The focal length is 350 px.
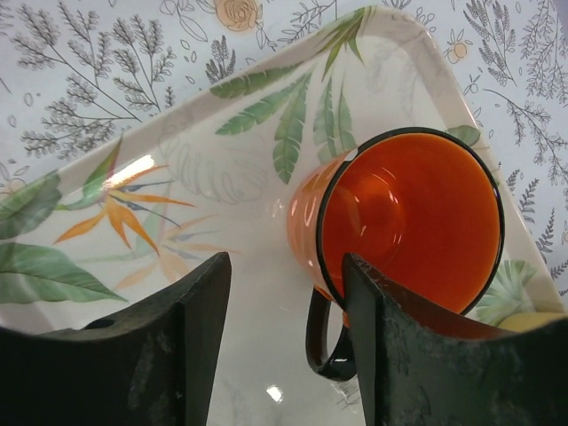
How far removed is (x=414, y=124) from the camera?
0.789 ft

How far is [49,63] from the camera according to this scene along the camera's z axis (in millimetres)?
197

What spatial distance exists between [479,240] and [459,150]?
0.046 m

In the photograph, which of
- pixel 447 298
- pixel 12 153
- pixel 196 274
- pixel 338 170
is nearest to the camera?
pixel 196 274

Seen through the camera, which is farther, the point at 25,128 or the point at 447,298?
the point at 25,128

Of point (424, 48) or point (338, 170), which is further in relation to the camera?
point (424, 48)

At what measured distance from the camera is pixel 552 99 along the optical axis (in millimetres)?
271

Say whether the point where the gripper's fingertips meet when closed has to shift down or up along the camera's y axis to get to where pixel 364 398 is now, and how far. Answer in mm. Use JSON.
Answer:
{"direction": "down", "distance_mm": 37}

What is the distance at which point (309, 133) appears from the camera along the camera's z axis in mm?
226

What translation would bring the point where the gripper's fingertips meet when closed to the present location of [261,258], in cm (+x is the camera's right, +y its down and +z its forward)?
(-1.5, 0.7, 7.3)

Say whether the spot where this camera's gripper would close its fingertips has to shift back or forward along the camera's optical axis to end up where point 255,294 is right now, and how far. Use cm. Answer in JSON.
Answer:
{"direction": "forward", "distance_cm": 7.3}

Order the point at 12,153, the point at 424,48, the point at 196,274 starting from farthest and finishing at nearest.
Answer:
the point at 424,48 > the point at 12,153 > the point at 196,274

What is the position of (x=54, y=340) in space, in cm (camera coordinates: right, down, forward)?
(-2.9, 1.5, 4.3)

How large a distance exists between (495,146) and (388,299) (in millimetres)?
228

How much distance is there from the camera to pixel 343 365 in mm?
156

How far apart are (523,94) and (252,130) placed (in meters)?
0.212

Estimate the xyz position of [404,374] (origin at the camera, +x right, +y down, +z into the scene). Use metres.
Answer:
(0.023, 0.032, 0.069)

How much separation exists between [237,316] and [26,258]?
0.126m

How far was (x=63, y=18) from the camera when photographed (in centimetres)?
19.8

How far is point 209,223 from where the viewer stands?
215 mm

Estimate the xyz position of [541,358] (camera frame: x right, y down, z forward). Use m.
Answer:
(0.027, 0.015, 0.036)

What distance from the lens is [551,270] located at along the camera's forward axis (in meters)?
0.278

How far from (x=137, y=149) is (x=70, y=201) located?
0.049 metres

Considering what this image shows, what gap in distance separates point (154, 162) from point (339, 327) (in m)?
0.158

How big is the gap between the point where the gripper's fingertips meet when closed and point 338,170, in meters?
0.045

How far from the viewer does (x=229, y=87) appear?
204mm

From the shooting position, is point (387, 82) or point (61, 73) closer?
point (61, 73)
